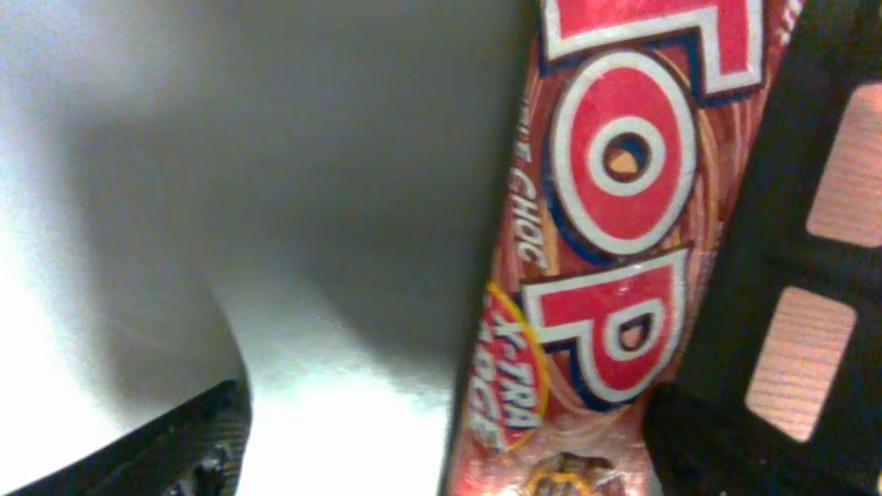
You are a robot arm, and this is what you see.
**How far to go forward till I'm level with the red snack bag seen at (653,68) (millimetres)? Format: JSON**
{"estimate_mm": 6}

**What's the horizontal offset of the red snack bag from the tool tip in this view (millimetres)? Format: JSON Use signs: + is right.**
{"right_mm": 35}

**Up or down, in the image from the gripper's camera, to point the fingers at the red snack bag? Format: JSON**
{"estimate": "up"}

